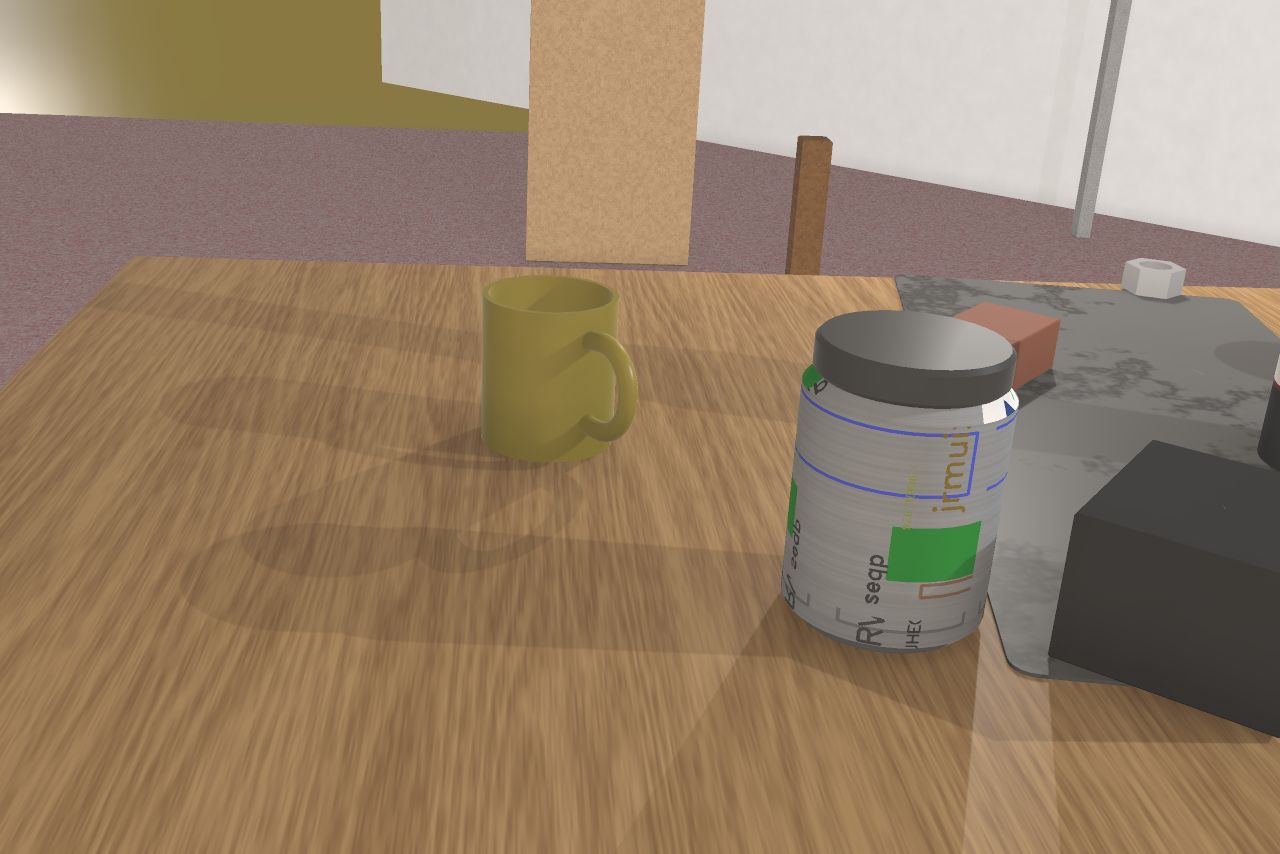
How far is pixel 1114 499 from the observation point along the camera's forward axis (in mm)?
522

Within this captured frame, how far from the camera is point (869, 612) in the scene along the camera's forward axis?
0.520 meters

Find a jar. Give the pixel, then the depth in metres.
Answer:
(898,479), 0.498 metres

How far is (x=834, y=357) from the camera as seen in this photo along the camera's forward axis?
50.4cm

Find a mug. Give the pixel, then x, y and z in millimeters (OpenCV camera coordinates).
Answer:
(553, 369), at (-43, -28, 668)

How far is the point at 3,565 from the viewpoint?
560 millimetres

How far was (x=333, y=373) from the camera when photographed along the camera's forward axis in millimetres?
790

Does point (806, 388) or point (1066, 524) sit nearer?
point (806, 388)

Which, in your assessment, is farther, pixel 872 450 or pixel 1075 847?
pixel 872 450

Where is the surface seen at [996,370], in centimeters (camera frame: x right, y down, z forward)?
(13.0, -2.1, 49.4)

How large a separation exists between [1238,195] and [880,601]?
13.081 ft

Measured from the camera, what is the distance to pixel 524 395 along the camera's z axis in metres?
0.675

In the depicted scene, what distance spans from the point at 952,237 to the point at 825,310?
308.4 cm

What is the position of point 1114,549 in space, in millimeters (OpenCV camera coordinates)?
(176, 45, 503)

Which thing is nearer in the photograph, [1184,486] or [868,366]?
[868,366]

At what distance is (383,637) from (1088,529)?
27.0 cm

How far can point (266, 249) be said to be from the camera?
3.405 m

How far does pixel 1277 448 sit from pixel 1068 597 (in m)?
0.273

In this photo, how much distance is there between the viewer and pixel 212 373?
780mm
